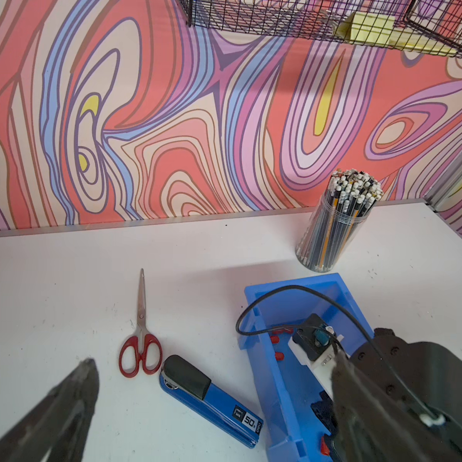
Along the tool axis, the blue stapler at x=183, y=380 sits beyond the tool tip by 14.8cm.
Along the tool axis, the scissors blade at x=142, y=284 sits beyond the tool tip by 31.9cm.
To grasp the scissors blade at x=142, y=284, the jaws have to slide left.
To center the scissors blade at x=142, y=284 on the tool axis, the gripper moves 12.8cm left and 21.6cm down.
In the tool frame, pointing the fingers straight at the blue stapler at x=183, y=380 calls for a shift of 3.6cm left and 22.3cm down.
